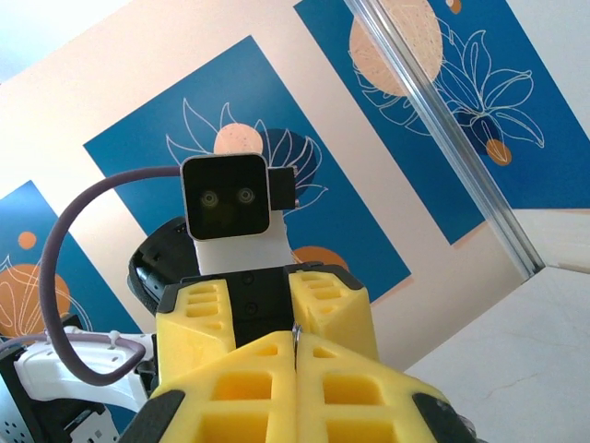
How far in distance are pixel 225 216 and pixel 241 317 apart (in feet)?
0.165

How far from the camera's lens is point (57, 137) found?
0.727 metres

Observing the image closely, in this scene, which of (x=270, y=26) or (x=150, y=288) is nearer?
(x=150, y=288)

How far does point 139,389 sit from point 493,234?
2.551 feet

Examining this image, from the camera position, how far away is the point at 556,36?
0.468 m

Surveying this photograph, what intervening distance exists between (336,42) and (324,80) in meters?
0.086

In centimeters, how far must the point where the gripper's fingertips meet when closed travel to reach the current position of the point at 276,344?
1.4

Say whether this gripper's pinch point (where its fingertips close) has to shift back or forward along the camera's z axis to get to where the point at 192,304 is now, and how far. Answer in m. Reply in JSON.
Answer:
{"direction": "forward", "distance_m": 0.038}

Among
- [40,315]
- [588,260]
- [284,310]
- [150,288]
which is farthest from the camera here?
[40,315]

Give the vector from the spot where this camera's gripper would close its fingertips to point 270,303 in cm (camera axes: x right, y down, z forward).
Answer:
(-1.2, 0.6, 8.3)

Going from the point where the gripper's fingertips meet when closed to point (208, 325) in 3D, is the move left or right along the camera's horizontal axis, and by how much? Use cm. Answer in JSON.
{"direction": "left", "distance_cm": 2.7}

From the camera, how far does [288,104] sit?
2.510ft

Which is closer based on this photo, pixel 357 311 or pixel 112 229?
pixel 357 311

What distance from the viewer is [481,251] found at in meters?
0.804

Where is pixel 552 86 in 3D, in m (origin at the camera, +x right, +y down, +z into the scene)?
(0.372, -0.193, 0.514)

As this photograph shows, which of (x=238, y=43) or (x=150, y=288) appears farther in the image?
(x=238, y=43)

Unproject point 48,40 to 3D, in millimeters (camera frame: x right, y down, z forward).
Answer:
(-491, -364, 720)

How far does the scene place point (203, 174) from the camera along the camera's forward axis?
0.577 ft

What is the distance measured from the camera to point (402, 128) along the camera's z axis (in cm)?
78.5

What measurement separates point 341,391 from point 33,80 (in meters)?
0.896

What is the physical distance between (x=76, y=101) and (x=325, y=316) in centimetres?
81.2

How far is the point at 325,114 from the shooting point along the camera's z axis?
772 mm

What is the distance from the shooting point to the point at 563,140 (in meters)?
0.552

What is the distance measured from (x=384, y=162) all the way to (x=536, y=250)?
0.380 meters

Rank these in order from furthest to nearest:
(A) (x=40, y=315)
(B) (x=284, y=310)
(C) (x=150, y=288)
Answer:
(A) (x=40, y=315)
(C) (x=150, y=288)
(B) (x=284, y=310)

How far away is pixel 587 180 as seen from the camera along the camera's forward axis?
0.556 metres

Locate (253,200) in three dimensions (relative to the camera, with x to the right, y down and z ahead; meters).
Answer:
(-0.020, -0.011, 0.184)
